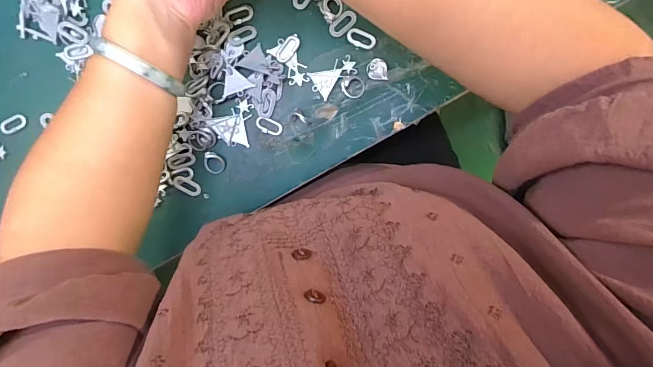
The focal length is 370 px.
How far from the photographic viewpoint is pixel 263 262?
0.792ft

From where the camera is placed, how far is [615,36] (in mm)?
213

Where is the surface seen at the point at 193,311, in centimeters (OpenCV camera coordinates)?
(-8.1, 7.9, 22.8)

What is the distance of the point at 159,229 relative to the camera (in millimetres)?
371

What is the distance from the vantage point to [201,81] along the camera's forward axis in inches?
13.55

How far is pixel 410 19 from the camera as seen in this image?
0.237 metres

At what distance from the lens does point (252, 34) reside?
13.51 inches

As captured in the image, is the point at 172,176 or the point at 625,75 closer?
the point at 625,75

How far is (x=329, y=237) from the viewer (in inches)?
10.10

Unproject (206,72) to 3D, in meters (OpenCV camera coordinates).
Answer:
(-0.111, -0.103, 0.344)

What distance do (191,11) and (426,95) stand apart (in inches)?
8.31

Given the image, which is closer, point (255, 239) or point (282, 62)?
point (255, 239)

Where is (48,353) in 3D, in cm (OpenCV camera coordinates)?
(-14.9, 9.2, 20.0)

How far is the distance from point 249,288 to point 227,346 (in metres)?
0.035

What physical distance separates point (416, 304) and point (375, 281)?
0.093 feet

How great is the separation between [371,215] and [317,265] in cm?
4.8

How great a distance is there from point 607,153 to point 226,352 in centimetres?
22.3

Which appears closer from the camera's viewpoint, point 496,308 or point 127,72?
point 496,308

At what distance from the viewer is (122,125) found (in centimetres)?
25.4

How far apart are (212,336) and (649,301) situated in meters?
0.211

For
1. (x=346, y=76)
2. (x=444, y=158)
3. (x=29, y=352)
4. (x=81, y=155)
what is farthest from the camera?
(x=444, y=158)

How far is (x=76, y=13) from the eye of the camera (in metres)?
0.341

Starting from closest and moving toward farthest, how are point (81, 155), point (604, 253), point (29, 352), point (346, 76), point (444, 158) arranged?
point (604, 253) < point (29, 352) < point (81, 155) < point (346, 76) < point (444, 158)
